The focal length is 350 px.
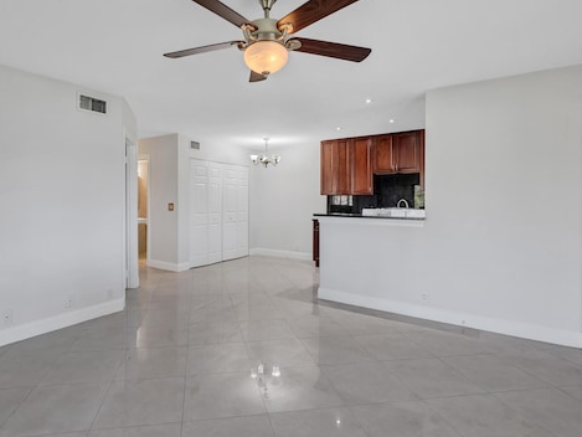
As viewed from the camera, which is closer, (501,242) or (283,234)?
(501,242)

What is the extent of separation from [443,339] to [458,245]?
1.01m

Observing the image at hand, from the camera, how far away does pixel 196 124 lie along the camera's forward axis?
5.38m

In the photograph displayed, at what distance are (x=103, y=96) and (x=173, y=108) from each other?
2.96ft

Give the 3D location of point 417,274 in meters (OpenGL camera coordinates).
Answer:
(1.41, -0.64, -4.18)

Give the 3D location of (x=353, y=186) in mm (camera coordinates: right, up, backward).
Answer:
(1120, 607, -6664)

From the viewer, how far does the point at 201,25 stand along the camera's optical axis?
7.65 feet

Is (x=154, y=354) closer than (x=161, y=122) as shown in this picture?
Yes

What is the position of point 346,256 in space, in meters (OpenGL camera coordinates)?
(0.70, -0.48, -4.65)

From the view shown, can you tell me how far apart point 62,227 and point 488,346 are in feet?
14.2

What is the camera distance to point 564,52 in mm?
3141

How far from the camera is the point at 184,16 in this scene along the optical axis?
221 cm

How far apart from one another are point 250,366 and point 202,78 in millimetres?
2727

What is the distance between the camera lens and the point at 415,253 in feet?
13.7

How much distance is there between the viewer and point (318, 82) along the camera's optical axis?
362cm

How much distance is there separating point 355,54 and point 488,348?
113 inches

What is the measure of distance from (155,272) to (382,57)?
5068 mm

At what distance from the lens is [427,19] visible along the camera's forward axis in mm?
2450

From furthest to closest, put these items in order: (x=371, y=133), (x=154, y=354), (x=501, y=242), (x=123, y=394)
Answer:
1. (x=371, y=133)
2. (x=501, y=242)
3. (x=154, y=354)
4. (x=123, y=394)

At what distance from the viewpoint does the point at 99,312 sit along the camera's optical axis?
3.82 m

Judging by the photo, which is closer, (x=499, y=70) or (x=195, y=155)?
(x=499, y=70)

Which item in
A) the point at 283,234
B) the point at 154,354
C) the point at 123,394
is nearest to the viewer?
the point at 123,394

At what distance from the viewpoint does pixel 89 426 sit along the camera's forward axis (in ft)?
6.51
